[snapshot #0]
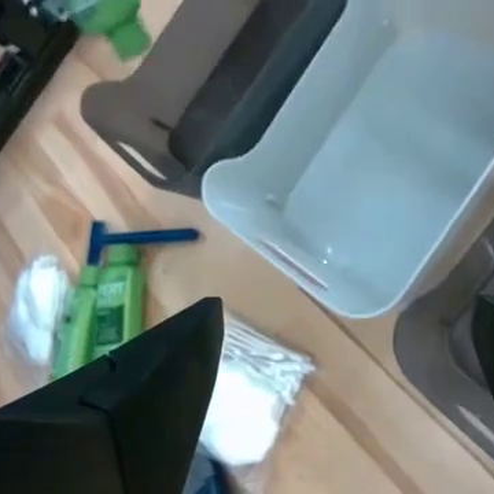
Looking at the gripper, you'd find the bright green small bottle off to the left in this shot.
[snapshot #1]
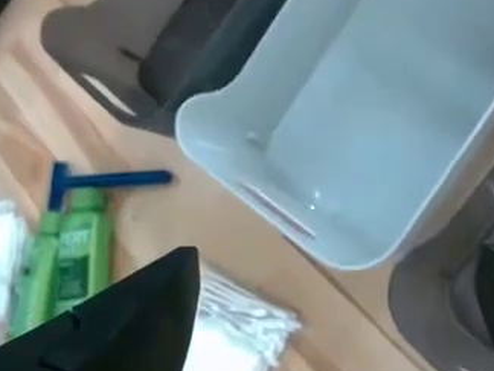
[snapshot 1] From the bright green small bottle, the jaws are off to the right as seen in the photo.
